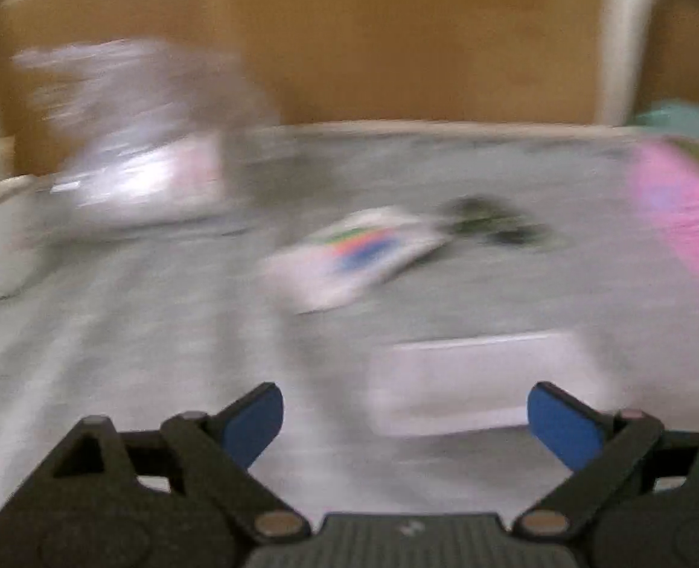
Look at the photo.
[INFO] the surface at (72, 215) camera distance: 15 inches
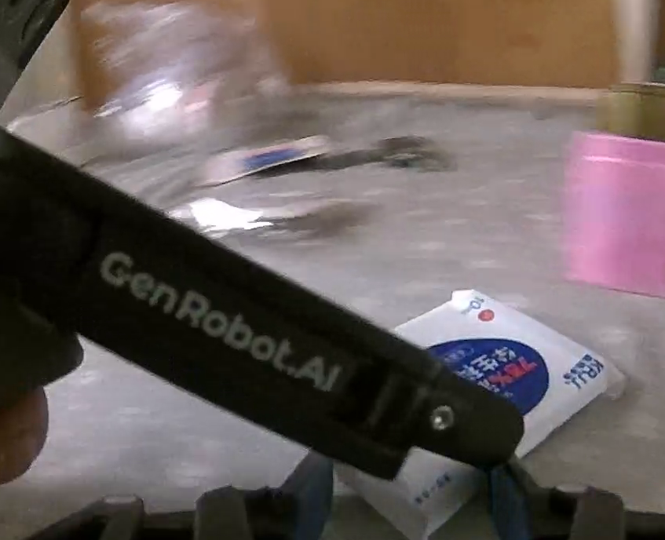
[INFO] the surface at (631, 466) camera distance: 6 inches
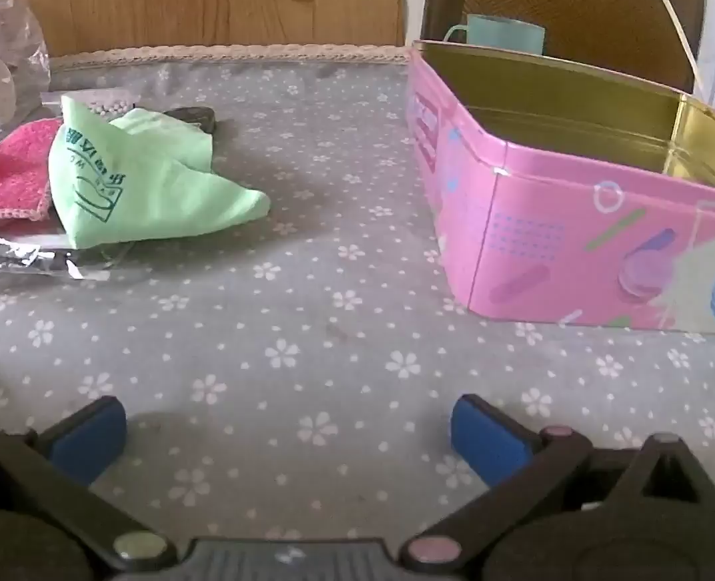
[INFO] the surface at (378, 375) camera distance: 7 inches
